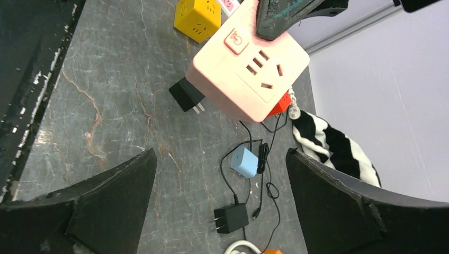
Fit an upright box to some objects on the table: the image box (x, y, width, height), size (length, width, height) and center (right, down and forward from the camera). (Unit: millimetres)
- black power adapter: [214, 203, 35, 31], [48, 38, 27], [9, 140, 353] mm

